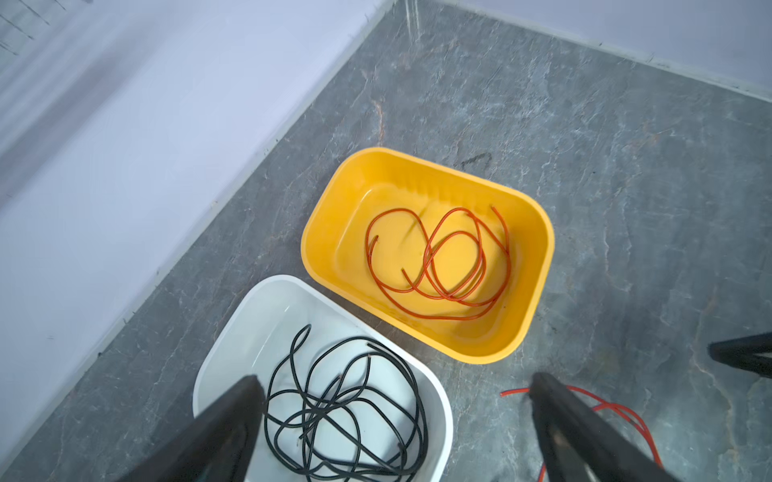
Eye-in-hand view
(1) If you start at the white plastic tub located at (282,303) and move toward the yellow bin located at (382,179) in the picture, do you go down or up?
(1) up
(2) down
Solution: (1)
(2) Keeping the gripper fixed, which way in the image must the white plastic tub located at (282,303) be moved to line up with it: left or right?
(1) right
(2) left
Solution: (1)
